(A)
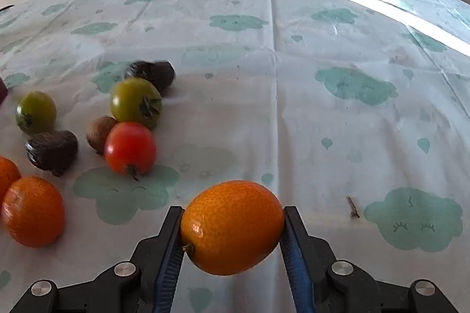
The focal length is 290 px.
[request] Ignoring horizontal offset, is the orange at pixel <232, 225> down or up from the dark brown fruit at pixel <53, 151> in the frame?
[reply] down
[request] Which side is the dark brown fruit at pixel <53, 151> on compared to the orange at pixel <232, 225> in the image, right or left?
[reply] left
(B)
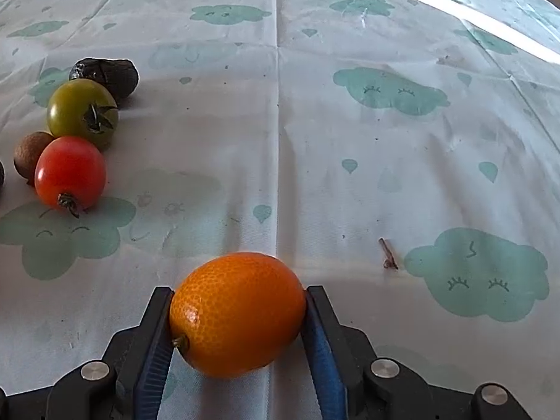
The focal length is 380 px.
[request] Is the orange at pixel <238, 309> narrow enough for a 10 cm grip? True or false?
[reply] true
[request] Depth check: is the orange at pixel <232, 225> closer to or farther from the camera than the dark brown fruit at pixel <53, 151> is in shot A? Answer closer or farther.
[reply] closer
